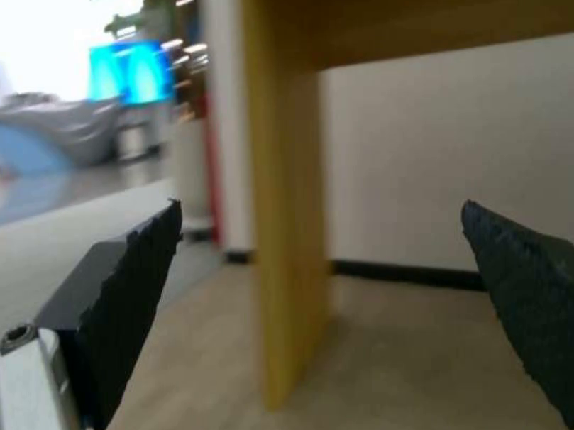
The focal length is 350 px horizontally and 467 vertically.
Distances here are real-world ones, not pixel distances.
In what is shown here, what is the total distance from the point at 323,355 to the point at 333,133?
0.57 meters

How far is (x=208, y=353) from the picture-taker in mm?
889

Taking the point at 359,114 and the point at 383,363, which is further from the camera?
the point at 359,114

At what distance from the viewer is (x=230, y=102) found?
1309 millimetres

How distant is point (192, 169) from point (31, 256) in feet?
3.16

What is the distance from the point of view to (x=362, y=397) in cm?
69.1

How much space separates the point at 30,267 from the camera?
165.2 centimetres

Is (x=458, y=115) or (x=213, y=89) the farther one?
(x=213, y=89)

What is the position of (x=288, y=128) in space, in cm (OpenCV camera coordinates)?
(0.1, -12.8, 67.6)

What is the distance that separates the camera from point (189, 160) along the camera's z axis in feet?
5.41

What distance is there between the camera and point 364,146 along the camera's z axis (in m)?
1.11

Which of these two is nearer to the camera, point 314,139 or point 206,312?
point 314,139

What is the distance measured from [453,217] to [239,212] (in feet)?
2.56

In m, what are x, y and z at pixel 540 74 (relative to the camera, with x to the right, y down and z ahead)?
(0.667, -0.277, 0.875)

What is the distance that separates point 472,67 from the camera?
942 mm

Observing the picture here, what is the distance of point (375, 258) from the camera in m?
1.14

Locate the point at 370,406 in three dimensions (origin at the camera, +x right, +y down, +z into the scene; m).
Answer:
(0.163, 0.283, 0.666)

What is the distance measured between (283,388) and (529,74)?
2.866 ft

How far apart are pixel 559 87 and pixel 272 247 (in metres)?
0.82

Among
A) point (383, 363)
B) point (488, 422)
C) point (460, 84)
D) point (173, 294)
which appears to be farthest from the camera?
point (173, 294)

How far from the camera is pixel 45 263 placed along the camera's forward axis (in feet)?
5.56

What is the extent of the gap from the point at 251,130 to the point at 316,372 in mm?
439

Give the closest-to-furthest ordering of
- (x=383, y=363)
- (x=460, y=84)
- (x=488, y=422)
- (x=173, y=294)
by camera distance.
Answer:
(x=488, y=422)
(x=383, y=363)
(x=460, y=84)
(x=173, y=294)
